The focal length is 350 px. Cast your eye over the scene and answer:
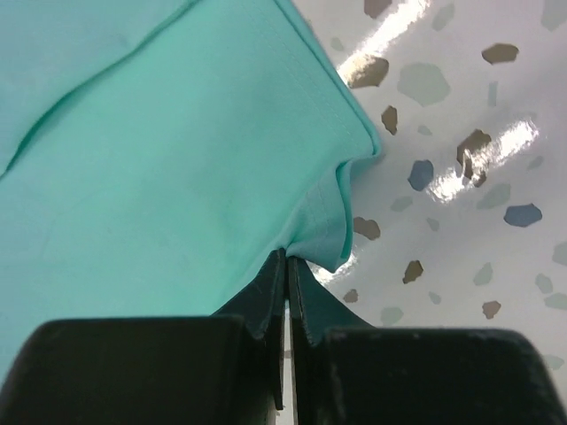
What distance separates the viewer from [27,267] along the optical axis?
0.280 m

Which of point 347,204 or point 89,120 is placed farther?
point 89,120

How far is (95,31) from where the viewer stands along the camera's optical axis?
0.660 ft

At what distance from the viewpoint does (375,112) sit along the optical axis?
17.1 centimetres

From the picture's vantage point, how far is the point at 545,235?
16.6 centimetres

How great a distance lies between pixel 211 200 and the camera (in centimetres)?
21.2

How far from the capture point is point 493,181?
6.51 inches

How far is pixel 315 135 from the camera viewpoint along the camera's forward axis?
0.183 m

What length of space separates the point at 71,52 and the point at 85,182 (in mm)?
82

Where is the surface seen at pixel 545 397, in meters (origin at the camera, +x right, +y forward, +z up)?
(0.022, 0.029, -0.015)

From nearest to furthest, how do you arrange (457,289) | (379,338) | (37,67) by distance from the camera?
(379,338)
(457,289)
(37,67)

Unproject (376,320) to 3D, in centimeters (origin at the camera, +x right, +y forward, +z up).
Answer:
(5.0, 20.5, -6.1)

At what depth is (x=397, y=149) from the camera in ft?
0.569

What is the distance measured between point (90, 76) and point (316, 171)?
0.496ft

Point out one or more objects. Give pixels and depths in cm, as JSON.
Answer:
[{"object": "shirt", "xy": [160, 167], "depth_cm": 21.6}]

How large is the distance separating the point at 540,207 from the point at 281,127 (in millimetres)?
133

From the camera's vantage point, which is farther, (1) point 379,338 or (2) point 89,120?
(2) point 89,120

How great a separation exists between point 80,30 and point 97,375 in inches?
9.43
